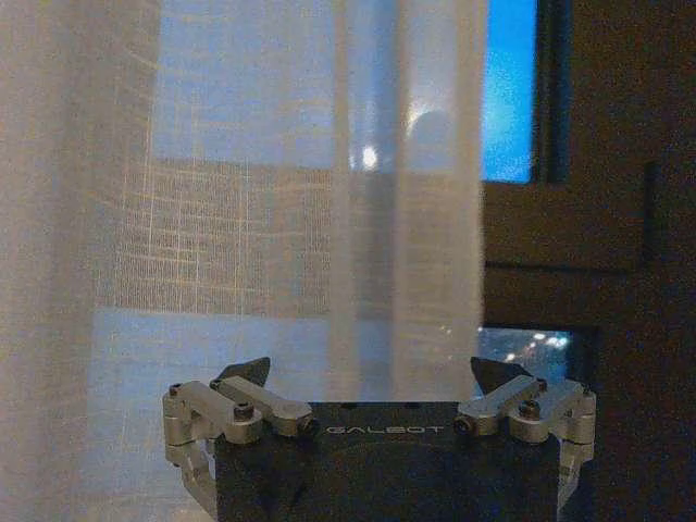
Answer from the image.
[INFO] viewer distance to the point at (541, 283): 13.8 inches
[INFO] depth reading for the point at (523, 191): 13.6 inches
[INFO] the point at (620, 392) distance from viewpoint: 14.0 inches
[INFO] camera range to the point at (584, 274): 13.9 inches
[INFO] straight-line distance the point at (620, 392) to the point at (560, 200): 6.6 inches
